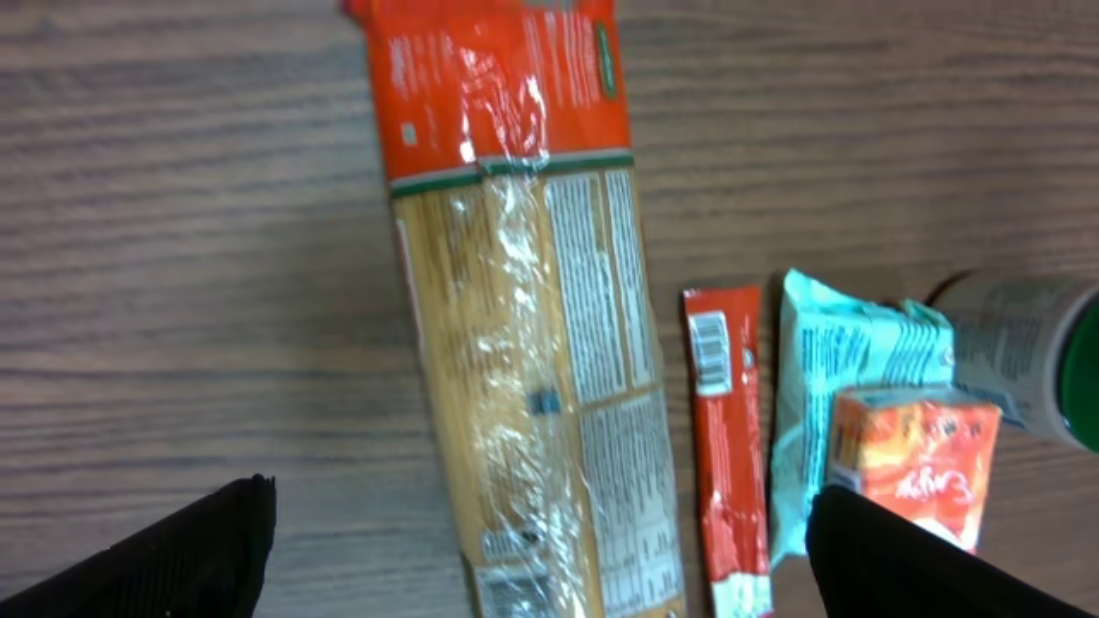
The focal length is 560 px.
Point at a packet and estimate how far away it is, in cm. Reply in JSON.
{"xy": [723, 309], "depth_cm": 22.4}
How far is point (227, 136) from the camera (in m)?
0.181
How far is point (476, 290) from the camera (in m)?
0.177
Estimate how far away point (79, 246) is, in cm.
17.5
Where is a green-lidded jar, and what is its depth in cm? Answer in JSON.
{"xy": [1024, 316], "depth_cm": 21.4}
